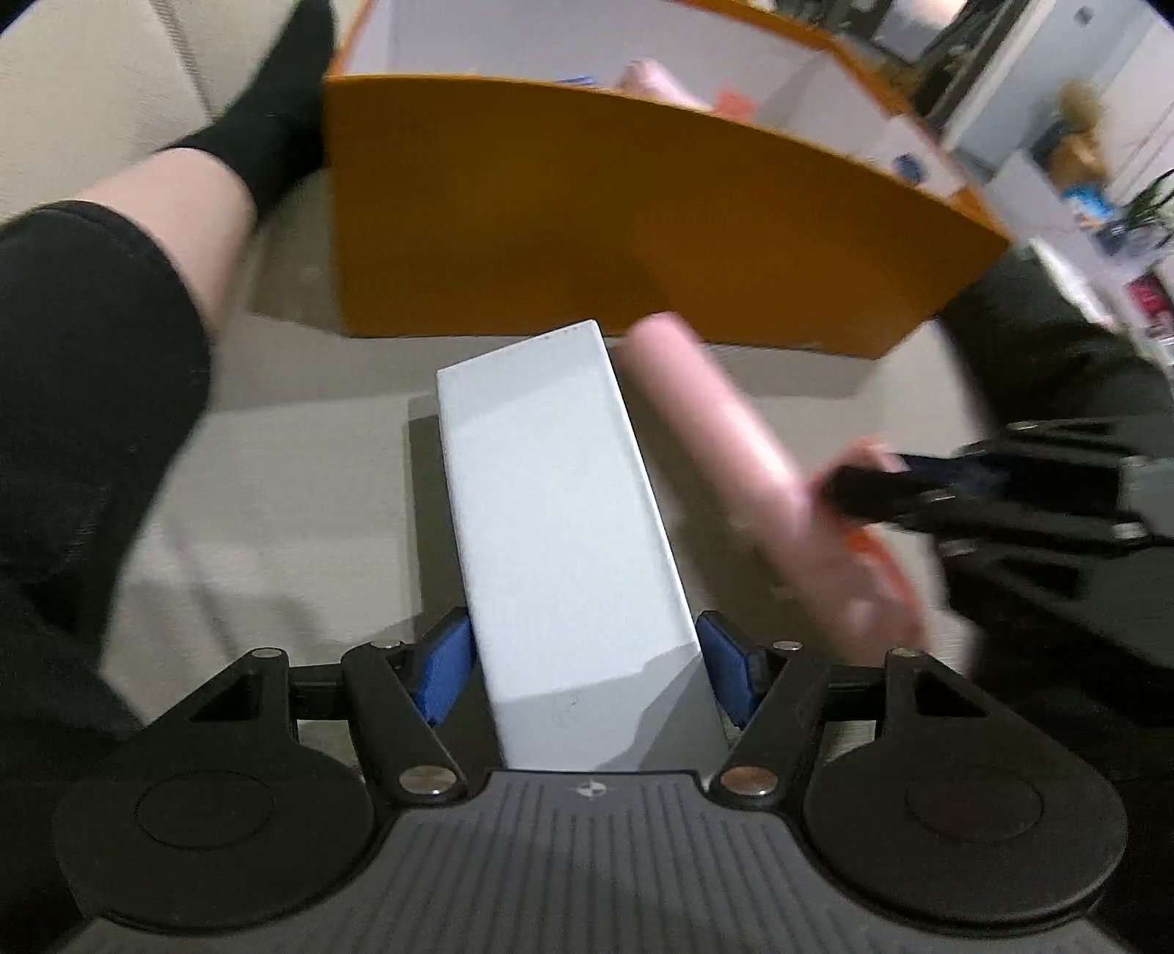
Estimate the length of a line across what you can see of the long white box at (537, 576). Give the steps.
True size ≈ 5.1 cm
Edge pixels: (466, 595), (668, 541)
Apparent size = √((668 − 466)² + (595 − 541)²) = 209 px
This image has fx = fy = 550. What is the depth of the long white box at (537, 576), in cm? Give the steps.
Depth = focal length × true size ÷ apparent size = 550 × 5.1 ÷ 209 = 13.4 cm
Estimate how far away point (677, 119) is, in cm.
13.6
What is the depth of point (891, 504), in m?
0.146
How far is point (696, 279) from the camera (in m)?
0.212
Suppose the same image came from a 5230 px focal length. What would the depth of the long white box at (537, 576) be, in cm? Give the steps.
Depth = focal length × true size ÷ apparent size = 5230 × 5.1 ÷ 209 = 127.6 cm
